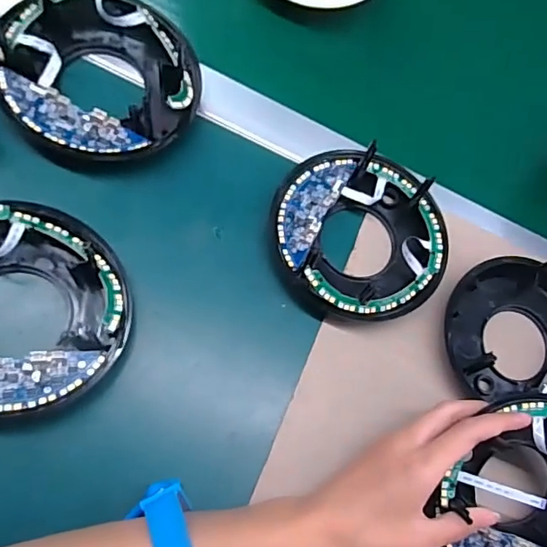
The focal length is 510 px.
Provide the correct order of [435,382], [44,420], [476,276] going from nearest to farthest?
1. [44,420]
2. [435,382]
3. [476,276]

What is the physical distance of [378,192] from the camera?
0.390m

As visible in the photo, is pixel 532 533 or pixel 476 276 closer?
pixel 532 533

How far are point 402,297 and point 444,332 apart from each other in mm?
40

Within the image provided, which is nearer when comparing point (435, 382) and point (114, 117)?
point (435, 382)

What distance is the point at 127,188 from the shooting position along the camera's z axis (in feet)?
1.270

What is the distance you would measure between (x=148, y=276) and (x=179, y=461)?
12.4cm

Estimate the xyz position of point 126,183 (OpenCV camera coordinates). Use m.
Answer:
(-0.100, -0.059, 0.388)

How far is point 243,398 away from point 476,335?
18.0 cm

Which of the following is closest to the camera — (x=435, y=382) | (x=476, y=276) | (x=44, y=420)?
(x=44, y=420)

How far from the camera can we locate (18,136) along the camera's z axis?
38.3 centimetres

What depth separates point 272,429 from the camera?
324 millimetres

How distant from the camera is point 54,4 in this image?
1.304ft

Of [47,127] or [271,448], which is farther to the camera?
[47,127]

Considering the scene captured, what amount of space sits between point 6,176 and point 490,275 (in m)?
0.347

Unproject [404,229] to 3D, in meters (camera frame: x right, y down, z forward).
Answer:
(0.101, -0.032, 0.392)

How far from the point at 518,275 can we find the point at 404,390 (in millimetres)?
143

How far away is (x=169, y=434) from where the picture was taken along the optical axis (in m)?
0.317

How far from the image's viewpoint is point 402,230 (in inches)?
15.40

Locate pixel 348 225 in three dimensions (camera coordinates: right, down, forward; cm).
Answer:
(5.9, -3.4, 39.1)

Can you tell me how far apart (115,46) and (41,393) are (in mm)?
254

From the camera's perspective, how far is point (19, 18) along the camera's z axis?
15.53 inches

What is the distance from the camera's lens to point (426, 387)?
0.339m
